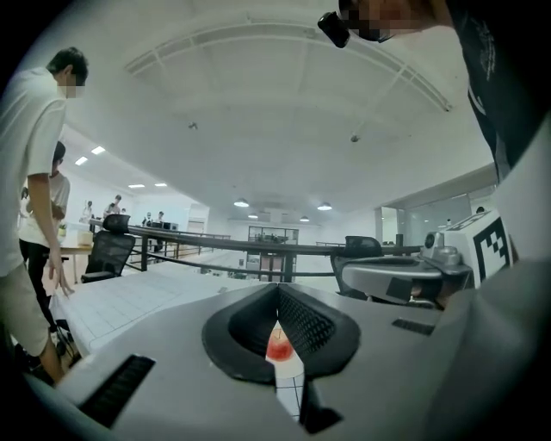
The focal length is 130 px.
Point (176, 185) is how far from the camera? Somewhere near 2.88 m.
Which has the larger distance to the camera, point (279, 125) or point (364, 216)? It would be point (364, 216).
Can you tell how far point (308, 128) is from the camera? It's roughly 2.51 m from the lens.
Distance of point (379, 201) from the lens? Depth: 3.36 m.
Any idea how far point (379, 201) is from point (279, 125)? About 3.54 m, straight-line.
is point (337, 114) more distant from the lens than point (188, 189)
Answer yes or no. no
